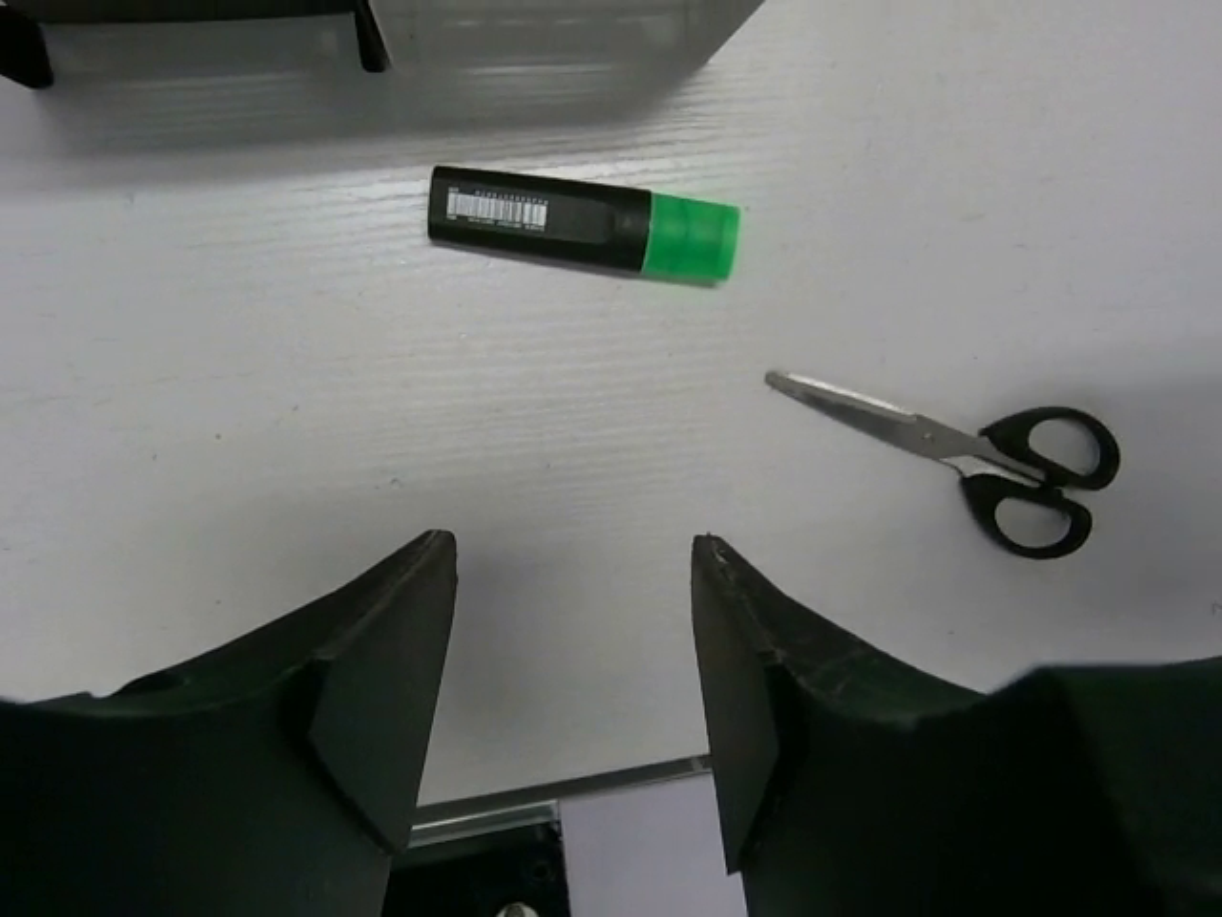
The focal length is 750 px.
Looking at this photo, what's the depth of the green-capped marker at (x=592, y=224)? Approx. 24.9cm
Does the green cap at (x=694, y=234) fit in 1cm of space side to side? No
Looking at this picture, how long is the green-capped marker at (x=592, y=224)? Approx. 10.4cm
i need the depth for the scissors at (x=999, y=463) Approx. 30.3cm
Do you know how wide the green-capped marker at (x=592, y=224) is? Approx. 2.5cm
